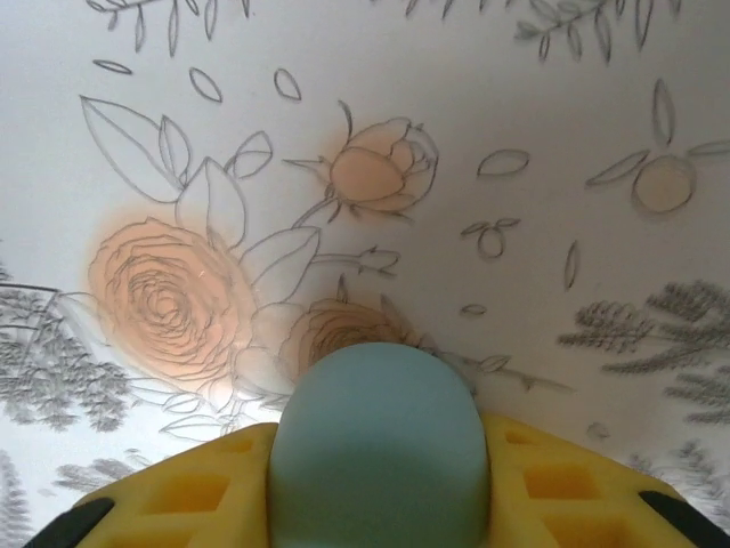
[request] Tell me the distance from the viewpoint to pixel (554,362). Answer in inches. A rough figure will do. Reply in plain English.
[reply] Estimated at 3 inches.
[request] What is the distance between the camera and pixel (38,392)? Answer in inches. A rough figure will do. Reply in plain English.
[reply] Approximately 5 inches.
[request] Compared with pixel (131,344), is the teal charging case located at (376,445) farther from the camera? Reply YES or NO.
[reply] NO
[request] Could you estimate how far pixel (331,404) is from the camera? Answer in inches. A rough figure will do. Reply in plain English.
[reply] 3 inches.
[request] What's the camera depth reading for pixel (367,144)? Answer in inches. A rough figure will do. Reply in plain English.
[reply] 3 inches or so.
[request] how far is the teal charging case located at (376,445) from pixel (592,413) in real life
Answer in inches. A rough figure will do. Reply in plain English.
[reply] 2 inches
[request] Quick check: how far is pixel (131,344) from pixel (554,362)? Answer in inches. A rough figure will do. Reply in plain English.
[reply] Roughly 4 inches in a straight line.
